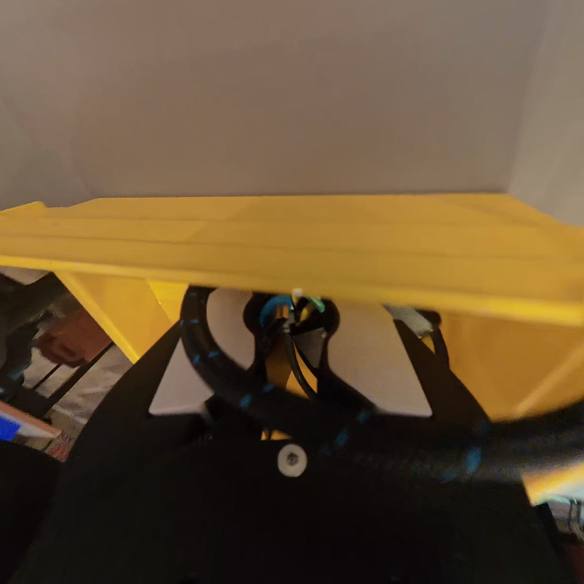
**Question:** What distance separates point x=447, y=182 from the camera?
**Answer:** 5.0 inches

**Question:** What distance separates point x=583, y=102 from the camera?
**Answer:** 3.8 inches

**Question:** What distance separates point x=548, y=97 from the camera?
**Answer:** 3.9 inches

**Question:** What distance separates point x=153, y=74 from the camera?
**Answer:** 5.1 inches

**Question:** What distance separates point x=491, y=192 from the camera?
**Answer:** 4.9 inches

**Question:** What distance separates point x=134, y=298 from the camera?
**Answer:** 8.7 inches

